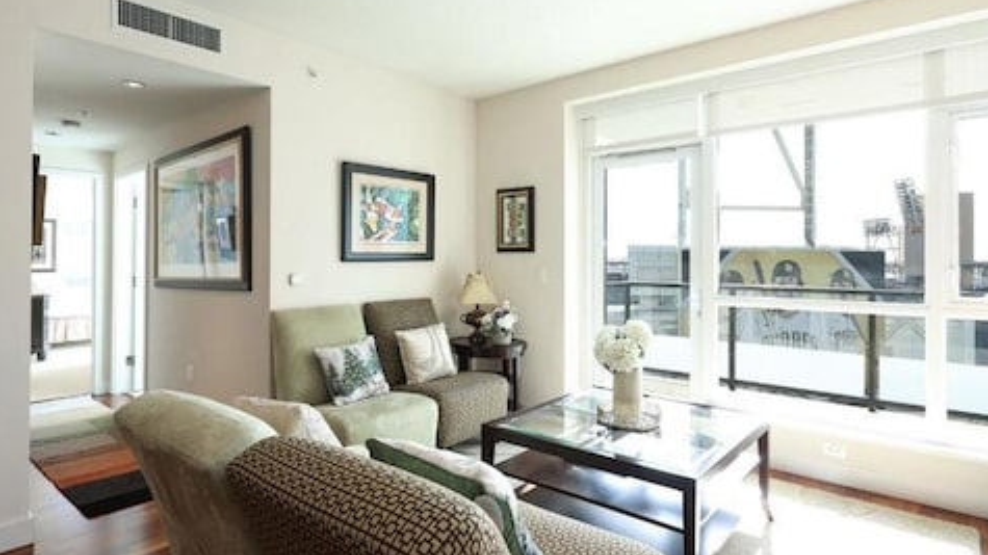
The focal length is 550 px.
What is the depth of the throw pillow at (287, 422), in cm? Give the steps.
Opposite edges: (234, 404), (330, 425)
Real span ≈ 28.9 cm
Span in the image = √((330 - 234)² + (425 - 404)²) = 98 px
Distance from the camera = focal length × real span / span in the image = 550 × 28.9 / 98 = 162.2 cm
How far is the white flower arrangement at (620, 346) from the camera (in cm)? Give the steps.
Opposite edges: (593, 346), (651, 346)
Real span ≈ 27.1 cm
Span in the image = 651 - 593 = 58 px
Distance from the camera = focal length × real span / span in the image = 550 × 27.1 / 58 = 257.0 cm
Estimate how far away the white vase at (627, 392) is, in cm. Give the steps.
Opposite edges: (630, 368), (629, 425)
Real span ≈ 26.7 cm
Span in the image = √((630 - 629)² + (425 - 368)²) = 57 px
Distance from the camera = focal length × real span / span in the image = 550 × 26.7 / 57 = 257.6 cm
